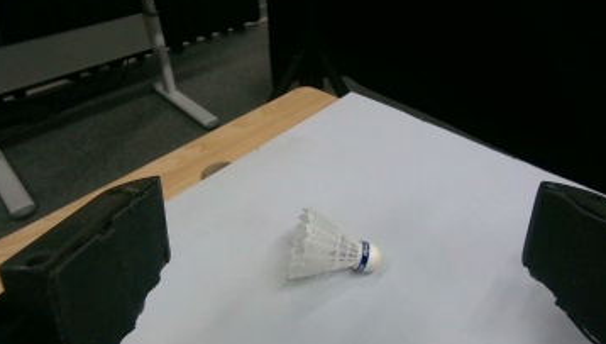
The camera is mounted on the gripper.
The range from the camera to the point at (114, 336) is 7.0 centimeters.
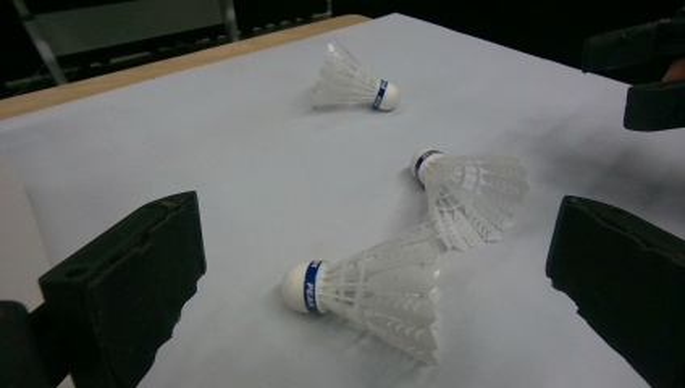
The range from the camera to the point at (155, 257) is 6.8 centimeters.
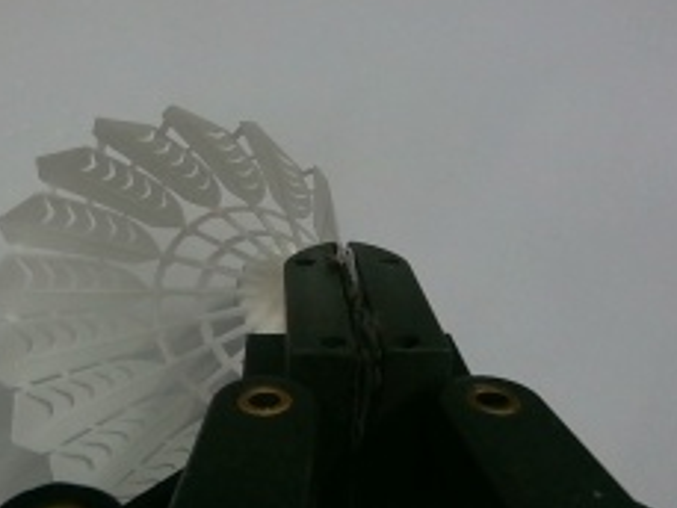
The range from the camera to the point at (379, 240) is 18.9 centimeters.
